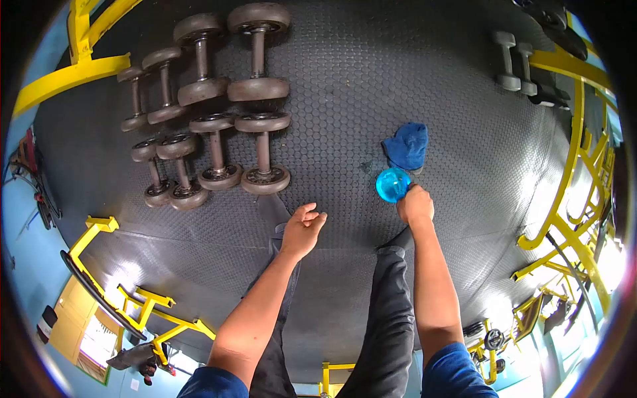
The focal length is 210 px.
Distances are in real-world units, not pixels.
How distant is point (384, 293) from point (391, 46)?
737 mm

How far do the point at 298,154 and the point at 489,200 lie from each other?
854mm

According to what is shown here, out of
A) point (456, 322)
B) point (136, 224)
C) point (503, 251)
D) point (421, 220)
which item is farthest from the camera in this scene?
point (503, 251)

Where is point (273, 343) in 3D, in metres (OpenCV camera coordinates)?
(-0.094, 0.324, 0.349)

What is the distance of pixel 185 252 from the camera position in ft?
2.802

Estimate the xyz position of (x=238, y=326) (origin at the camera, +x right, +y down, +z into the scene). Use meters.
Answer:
(-0.119, 0.200, 0.244)

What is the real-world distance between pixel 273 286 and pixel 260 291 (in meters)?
0.027

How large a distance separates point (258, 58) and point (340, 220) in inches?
22.44

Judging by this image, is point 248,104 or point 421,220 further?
point 248,104

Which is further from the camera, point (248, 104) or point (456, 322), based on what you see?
point (248, 104)

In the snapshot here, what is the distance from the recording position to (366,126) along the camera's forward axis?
55.2cm

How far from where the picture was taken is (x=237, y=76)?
475mm

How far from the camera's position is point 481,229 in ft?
2.538

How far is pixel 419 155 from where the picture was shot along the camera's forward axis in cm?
54.2

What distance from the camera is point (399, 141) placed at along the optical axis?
1.798 ft

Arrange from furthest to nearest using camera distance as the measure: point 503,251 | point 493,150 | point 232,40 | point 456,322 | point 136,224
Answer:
point 503,251 → point 136,224 → point 493,150 → point 232,40 → point 456,322

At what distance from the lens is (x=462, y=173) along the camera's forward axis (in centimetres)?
61.8

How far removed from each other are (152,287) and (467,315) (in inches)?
124.24

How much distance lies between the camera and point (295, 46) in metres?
0.438

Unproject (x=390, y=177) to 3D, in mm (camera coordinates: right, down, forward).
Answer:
(205, -44, 544)

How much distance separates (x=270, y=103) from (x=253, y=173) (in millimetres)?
201

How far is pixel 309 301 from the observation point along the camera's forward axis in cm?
100.9

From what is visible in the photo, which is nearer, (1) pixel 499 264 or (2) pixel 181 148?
(2) pixel 181 148
